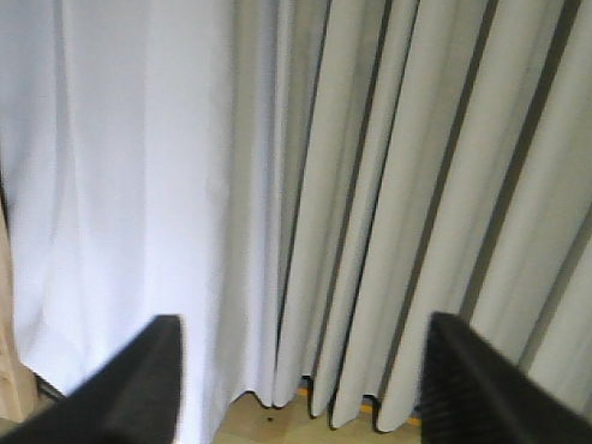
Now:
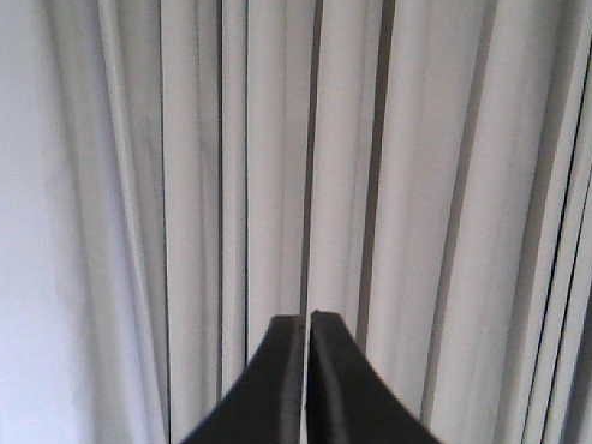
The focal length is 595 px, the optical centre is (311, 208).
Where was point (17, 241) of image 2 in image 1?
[178, 137]
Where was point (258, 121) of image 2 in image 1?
[418, 57]
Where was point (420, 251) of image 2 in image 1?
[558, 212]
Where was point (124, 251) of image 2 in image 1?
[267, 159]
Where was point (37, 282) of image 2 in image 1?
[190, 176]
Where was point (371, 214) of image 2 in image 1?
[514, 166]
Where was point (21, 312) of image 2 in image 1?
[173, 199]
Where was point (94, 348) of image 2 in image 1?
[229, 241]
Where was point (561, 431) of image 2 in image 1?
out of view
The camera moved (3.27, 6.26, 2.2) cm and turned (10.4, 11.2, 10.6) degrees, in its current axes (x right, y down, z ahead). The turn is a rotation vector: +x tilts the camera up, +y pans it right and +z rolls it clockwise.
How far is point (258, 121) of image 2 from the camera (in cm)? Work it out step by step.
In image 1: (418, 57)
Lens distortion: small
With the camera's turn undone = (418, 57) rotated by (-10.4, -11.2, -10.6) degrees = (281, 163)
Parallax in y = 163 - 121 = 42 px
Pixels from centre = 163 - 208 = -45 px
Depth = (focal length * move down - pixels from centre * move ahead) / parallax = (595 * 6.26 - (-45) * 2.2) / 42 = (3724.7 - (-99)) / 42 = 3823.7 / 42 = 91.0 cm
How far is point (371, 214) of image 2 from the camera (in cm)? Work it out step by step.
In image 1: (514, 166)
Lens distortion: small
With the camera's turn undone = (514, 166) rotated by (-10.4, -11.2, -10.6) degrees = (390, 249)
Parallax in y = 249 - 214 = 35 px
Pixels from centre = 249 - 208 = 41 px
Depth = (focal length * move down - pixels from centre * move ahead) / parallax = (595 * 6.26 - 41 * 2.2) / 35 = (3724.7 - 90.2) / 35 = 3634.5 / 35 = 103.8 cm
